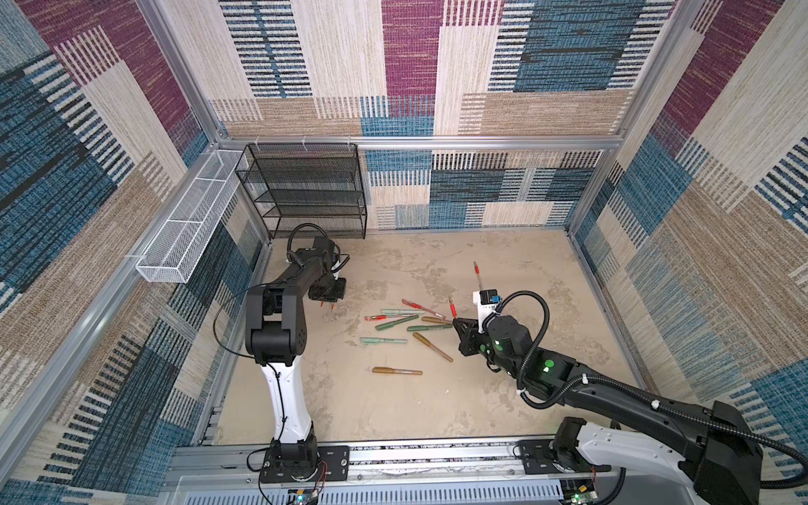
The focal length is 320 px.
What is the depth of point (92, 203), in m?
0.577
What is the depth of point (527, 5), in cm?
71.4
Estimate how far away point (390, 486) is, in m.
0.725
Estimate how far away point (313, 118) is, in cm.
91.0
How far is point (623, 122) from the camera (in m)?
0.926
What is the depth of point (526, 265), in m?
1.119
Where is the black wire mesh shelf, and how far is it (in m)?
(300, 190), 1.111 m
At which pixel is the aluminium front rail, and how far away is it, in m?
(190, 476), 0.739 m
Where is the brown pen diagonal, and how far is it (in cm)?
(429, 344), 92.8 cm
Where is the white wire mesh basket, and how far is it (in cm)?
(174, 252), 72.0 cm
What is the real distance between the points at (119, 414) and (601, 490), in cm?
102.5
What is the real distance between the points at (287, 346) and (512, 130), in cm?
85.7
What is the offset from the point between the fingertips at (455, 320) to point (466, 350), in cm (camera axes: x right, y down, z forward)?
1.0, 4.5, -10.0
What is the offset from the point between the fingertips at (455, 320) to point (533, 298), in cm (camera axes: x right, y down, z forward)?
13.8, -7.1, -14.1
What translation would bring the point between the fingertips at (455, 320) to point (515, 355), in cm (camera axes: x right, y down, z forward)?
8.2, 2.7, -19.9
